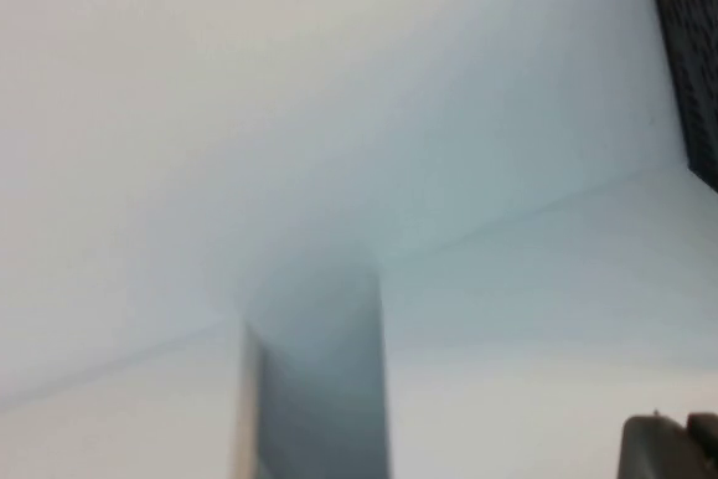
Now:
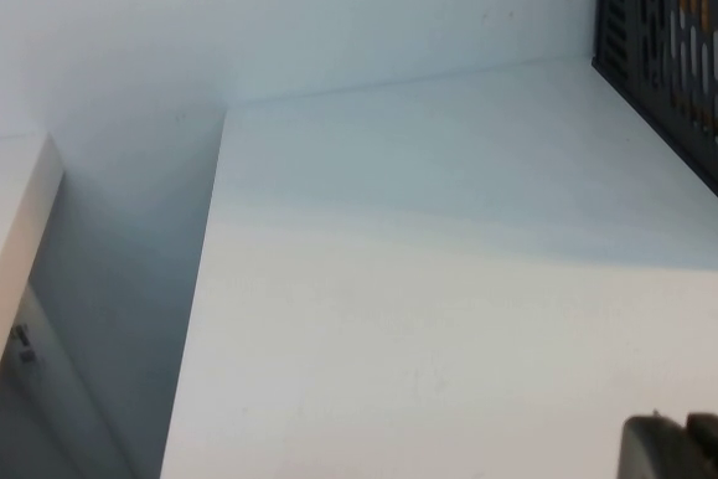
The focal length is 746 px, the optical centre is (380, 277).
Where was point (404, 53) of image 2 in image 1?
[517, 195]
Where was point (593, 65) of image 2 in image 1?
[689, 168]
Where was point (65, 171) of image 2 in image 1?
[259, 344]
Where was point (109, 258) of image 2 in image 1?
[302, 405]
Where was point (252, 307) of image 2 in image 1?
[438, 454]
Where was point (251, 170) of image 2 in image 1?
[409, 326]
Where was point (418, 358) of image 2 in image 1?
out of view
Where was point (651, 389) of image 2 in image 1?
out of view
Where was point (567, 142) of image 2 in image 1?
[678, 253]
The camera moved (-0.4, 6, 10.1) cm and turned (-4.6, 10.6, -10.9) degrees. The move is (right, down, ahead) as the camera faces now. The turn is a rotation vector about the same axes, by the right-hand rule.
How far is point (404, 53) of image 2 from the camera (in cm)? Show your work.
In image 1: (517, 195)
Lens distortion: small
Without the rotation = (517, 195) rotated by (4.6, -10.6, 10.9) degrees = (397, 150)
Parallax in y = 150 - 53 = 97 px
Pixels from centre = 150 - 277 = -127 px
Depth = (focal length · move down - pixels from centre · move ahead) / parallax = (746 · 6 - (-127) · 10.1) / 97 = (4476 - (-1282.7)) / 97 = 5758.7 / 97 = 59.4 cm
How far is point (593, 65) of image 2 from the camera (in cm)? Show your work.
In image 1: (689, 168)
Lens distortion: small
Without the rotation = (689, 168) rotated by (4.6, -10.6, 10.9) degrees = (560, 160)
Parallax in y = 160 - 65 = 95 px
Pixels from centre = 160 - 277 = -117 px
Depth = (focal length · move down - pixels from centre · move ahead) / parallax = (746 · 6 - (-117) · 10.1) / 95 = (4476 - (-1181.7)) / 95 = 5657.7 / 95 = 59.6 cm
